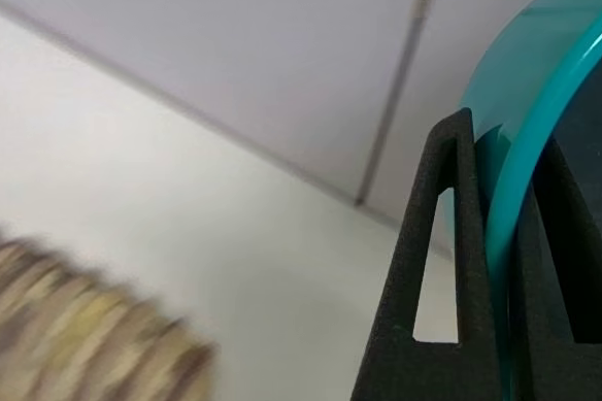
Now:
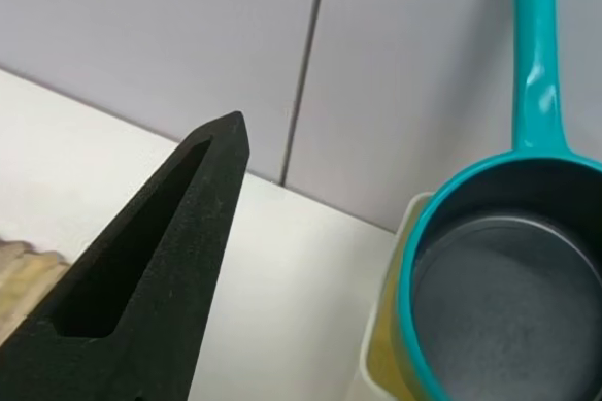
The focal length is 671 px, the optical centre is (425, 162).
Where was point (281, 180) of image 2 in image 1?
[359, 199]
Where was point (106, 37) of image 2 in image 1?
[184, 40]
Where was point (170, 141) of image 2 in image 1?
[247, 146]
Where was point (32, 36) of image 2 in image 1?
[110, 27]
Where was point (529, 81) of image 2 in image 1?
moved
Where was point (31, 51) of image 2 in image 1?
[109, 40]
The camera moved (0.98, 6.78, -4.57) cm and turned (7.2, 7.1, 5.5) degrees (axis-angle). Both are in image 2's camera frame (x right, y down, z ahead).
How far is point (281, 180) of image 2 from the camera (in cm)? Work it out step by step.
Same point in image 1: (359, 199)
Lens distortion: small
Corrected for the turn = (359, 199) rotated by (-7.2, -7.1, -5.5) degrees = (280, 297)
Parallax in y = 297 − 180 = 117 px
Pixels from centre = 297 − 162 = 135 px
Depth = (focal length × move down − pixels from centre × move ahead) / parallax = (671 × 6.78 − 135 × (-4.57)) / 117 = (4549.38 − (-616.95)) / 117 = 5166.33 / 117 = 44.2 cm
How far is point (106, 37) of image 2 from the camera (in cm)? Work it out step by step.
Same point in image 1: (184, 40)
Lens distortion: small
Corrected for the turn = (184, 40) rotated by (-7.2, -7.1, -5.5) degrees = (82, 150)
Parallax in y = 150 − 37 = 113 px
Pixels from centre = 150 − 162 = -12 px
Depth = (focal length × move down − pixels from centre × move ahead) / parallax = (671 × 6.78 − (-12) × (-4.57)) / 113 = (4549.38 − 54.84) / 113 = 4494.54 / 113 = 39.8 cm
